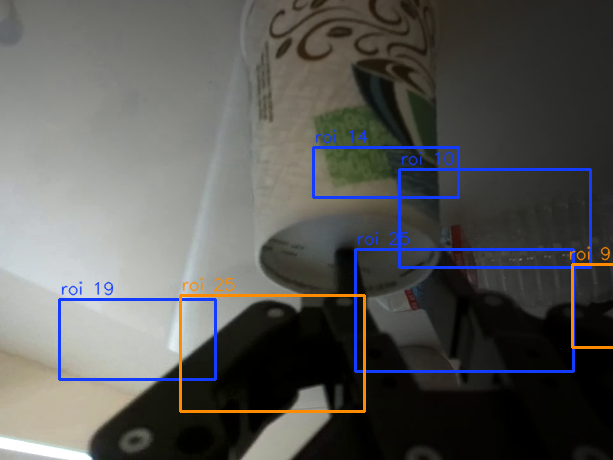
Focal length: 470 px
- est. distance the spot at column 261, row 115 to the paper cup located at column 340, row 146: 1.3 inches.
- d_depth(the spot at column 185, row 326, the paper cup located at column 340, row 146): 15.7 inches.
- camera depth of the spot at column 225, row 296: 18.2 inches.
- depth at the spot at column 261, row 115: 6.1 inches.
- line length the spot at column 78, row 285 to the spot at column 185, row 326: 5.0 inches.
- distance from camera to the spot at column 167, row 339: 22.9 inches.
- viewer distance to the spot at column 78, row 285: 18.2 inches.
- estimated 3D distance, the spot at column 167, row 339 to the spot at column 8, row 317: 7.2 inches.
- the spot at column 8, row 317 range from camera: 21.6 inches.
